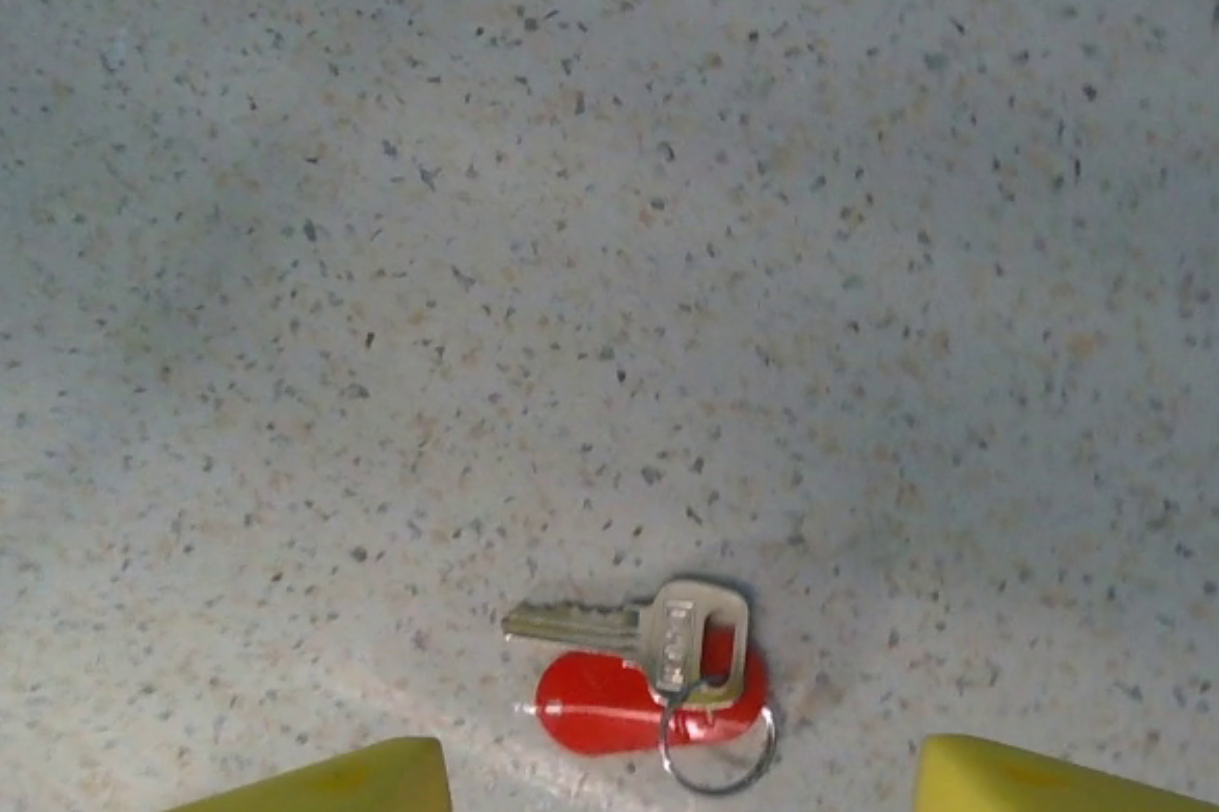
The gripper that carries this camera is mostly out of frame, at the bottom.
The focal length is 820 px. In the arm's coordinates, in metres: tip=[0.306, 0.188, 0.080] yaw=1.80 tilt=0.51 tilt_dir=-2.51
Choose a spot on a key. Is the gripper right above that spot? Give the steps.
Key: at (624, 626)
Where the gripper would land: (754, 653)
Gap right in the picture ≈ -0.027 m
Gap up in the picture ≈ 0.005 m
Picture right, in the arm's axes = (cos(yaw), sin(yaw)) = (cos(1.80), sin(1.80)) = (-0.227, 0.974)
Picture up, in the arm's axes = (-sin(yaw), cos(yaw)) = (-0.974, -0.227)
Move = gap right · picture right + gap up · picture up = -0.027 · (-0.227, 0.974) + 0.005 · (-0.974, -0.227) = (0.001, -0.027) m
New position = tip + move = (0.306, 0.188) + (0.001, -0.027) = (0.307, 0.161) m
Length of the move = √(0.001² + (-0.027)²) = 0.027 m
Lined up (within 0.02 m)? 0.027 ≥ 0.02, so no
